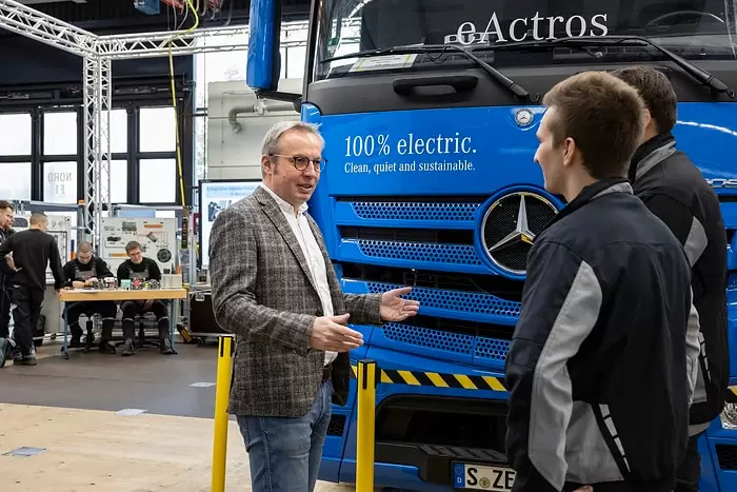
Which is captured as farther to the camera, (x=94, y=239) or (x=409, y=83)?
(x=94, y=239)

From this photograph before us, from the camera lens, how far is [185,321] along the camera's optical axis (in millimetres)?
12438

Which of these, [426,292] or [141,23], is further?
[141,23]

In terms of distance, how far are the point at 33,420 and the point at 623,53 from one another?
564cm

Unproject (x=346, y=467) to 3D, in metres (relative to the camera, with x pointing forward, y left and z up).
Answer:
(3.38, 0.09, -0.95)

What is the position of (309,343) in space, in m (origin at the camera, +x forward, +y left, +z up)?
(2.29, 0.17, -0.29)

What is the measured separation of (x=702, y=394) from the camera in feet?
7.74

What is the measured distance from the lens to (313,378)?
2561 millimetres

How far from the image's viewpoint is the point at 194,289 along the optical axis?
1204 centimetres

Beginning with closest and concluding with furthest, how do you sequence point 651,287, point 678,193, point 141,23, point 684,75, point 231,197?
point 651,287 → point 678,193 → point 684,75 → point 231,197 → point 141,23

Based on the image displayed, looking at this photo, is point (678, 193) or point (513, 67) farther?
point (513, 67)

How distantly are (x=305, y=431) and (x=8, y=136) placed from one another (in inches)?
787

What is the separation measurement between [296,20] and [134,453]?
830 cm

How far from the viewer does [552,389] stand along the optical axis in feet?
5.05

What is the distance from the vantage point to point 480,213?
315cm

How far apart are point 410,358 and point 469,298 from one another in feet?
1.18

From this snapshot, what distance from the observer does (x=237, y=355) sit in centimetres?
258

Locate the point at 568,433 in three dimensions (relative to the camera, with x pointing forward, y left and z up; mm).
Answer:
(1607, -407, -383)

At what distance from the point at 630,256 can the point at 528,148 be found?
1581 mm

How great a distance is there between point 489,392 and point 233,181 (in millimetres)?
9663

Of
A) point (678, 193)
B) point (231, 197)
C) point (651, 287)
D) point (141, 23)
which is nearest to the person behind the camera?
point (651, 287)

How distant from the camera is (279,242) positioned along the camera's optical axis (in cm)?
254

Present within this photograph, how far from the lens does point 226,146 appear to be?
16688 mm
